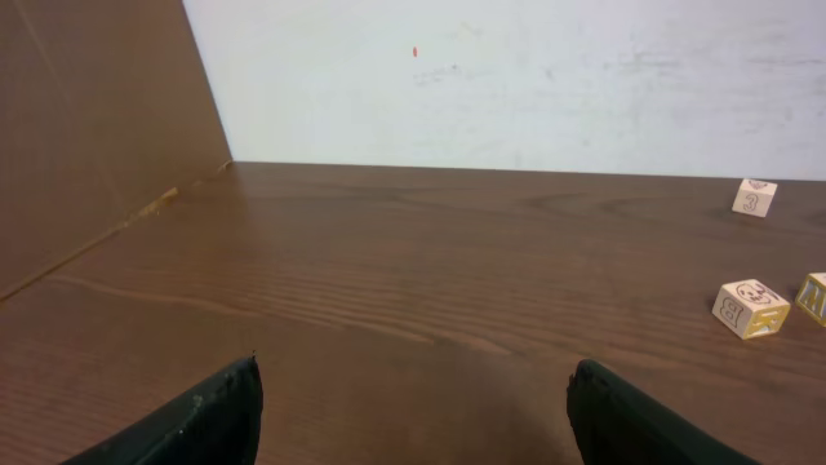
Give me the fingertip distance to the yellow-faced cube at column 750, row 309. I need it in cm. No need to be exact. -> About 31 cm.
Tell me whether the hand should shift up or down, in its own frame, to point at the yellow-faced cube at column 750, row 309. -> Down.
